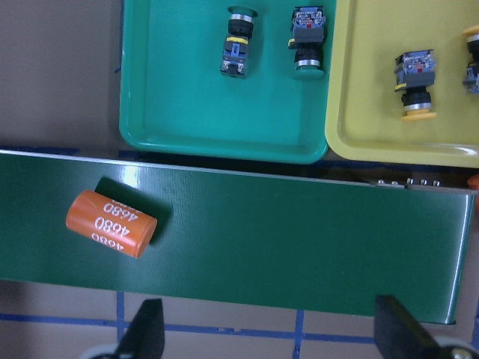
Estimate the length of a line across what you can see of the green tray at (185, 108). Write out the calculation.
Real size ≈ 24.3 cm
Opposite edges: (122, 73), (328, 82)
Size in the image = √((328 − 122)² + (82 − 73)²) = 206 px
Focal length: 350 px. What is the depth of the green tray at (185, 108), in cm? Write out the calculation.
Distance from the camera = focal length × real size / size in the image = 350 × 24.3 / 206 = 41.3 cm
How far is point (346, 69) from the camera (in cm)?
42.1
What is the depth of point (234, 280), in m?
0.39
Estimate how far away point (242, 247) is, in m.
0.38
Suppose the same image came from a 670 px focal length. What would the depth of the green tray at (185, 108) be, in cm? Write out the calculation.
Distance from the camera = focal length × real size / size in the image = 670 × 24.3 / 206 = 79.0 cm
